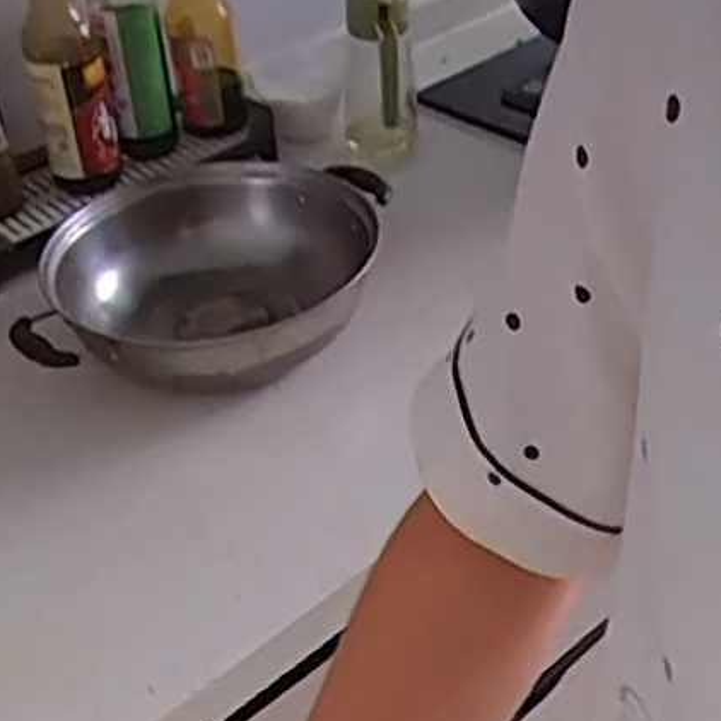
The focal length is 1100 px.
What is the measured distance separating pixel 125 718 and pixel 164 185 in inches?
19.35

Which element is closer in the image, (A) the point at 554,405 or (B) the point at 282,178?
(A) the point at 554,405

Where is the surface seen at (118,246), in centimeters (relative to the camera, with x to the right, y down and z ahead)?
(-20.0, -9.4, 90.4)

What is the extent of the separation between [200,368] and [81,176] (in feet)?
0.97

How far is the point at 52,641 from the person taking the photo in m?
0.67

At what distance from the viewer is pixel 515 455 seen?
354mm

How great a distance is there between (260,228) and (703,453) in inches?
27.51

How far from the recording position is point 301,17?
3.807ft

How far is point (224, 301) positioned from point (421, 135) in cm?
30.5

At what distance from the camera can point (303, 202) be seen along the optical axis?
3.078ft

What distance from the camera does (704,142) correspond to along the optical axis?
0.23 meters

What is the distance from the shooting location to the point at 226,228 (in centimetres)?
93.7

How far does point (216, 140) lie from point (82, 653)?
21.24 inches

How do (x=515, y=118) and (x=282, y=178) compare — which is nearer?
(x=282, y=178)

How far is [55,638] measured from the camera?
0.67 meters

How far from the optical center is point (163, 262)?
3.007ft

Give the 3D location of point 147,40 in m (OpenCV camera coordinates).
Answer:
(-0.188, -0.282, 0.968)

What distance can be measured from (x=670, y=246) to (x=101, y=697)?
49.9 cm

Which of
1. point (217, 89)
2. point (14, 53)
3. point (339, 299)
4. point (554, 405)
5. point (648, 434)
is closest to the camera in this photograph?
point (648, 434)

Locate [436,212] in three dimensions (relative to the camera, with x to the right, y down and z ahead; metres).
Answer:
(0.075, -0.146, 1.091)

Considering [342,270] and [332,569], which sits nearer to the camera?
[332,569]

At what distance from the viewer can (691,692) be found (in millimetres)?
230

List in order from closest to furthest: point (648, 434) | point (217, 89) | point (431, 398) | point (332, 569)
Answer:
point (648, 434), point (431, 398), point (332, 569), point (217, 89)
